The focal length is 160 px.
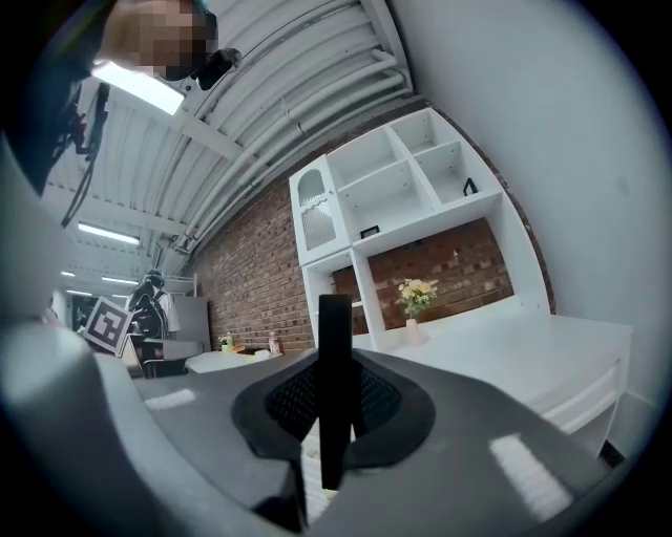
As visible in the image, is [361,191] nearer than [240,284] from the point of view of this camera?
Yes

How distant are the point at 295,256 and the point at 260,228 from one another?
0.64 meters

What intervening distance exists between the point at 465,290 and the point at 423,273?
0.24 metres

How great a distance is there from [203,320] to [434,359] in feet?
8.60

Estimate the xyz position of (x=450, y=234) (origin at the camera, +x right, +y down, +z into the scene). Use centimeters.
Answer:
(64.0, -18.6, 76.3)

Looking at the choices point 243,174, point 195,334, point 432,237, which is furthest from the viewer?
point 195,334

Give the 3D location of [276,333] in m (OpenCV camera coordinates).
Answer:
(-0.510, 0.560, 1.244)

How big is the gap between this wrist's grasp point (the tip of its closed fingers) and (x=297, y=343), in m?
1.19

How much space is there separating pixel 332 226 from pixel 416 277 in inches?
21.11

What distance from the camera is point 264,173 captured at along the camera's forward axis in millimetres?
1461

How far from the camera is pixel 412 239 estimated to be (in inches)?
29.79

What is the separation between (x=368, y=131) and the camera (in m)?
1.14

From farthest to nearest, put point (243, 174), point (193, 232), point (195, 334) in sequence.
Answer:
1. point (193, 232)
2. point (195, 334)
3. point (243, 174)

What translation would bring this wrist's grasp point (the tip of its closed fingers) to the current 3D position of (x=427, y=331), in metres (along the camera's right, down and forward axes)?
(0.453, 0.263, 0.572)

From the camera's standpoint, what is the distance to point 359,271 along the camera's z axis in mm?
681

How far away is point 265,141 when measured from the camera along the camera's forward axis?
1.14m

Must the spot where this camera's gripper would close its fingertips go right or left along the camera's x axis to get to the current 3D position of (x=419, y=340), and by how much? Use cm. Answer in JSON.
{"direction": "right", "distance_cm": 37.1}

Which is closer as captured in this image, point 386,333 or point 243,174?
point 386,333

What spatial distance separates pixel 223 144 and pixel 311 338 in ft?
6.89

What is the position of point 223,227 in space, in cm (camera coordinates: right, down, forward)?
(-171.6, -61.3, 205.8)

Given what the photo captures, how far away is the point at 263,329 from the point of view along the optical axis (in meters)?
1.33

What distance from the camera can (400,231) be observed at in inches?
24.81

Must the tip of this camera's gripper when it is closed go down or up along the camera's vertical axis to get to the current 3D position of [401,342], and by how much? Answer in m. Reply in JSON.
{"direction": "down", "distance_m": 0.331}

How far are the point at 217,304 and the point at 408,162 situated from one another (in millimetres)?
2501

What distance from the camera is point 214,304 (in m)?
1.87

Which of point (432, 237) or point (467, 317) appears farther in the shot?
point (432, 237)

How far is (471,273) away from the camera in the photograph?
0.69 metres
